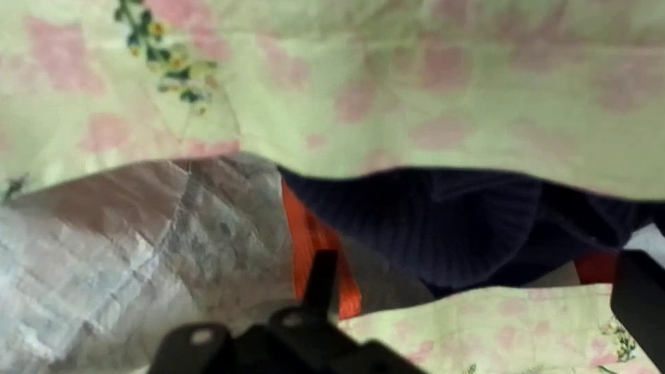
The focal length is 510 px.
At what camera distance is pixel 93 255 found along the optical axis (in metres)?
0.28

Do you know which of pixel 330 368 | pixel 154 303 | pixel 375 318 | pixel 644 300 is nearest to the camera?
pixel 330 368

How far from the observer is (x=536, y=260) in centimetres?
28.9

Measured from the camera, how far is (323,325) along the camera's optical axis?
114 mm

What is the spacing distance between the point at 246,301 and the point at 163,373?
27.4cm

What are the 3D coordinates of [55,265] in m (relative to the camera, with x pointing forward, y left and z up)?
(0.265, 0.137, -0.040)

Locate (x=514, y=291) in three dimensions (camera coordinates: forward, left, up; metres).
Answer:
(0.258, -0.096, -0.055)

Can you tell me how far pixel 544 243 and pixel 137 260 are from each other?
23.3 centimetres

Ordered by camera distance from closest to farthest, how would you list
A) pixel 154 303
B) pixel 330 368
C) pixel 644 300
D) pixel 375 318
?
pixel 330 368 → pixel 644 300 → pixel 375 318 → pixel 154 303

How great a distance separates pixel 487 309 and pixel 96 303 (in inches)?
8.25

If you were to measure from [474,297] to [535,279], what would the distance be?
5.7 cm

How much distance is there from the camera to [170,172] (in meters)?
0.34

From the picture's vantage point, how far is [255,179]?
1.330ft

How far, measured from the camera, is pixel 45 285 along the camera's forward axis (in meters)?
0.26

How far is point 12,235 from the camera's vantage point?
0.805 ft

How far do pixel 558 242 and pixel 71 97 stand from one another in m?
0.25

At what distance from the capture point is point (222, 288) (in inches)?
13.91

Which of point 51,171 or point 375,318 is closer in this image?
point 51,171

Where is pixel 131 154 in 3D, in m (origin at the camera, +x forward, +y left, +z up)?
(0.147, 0.055, 0.009)

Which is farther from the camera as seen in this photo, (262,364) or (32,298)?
(32,298)

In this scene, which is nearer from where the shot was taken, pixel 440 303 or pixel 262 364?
pixel 262 364

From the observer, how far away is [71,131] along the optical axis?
0.14m

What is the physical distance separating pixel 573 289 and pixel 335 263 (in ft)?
0.58
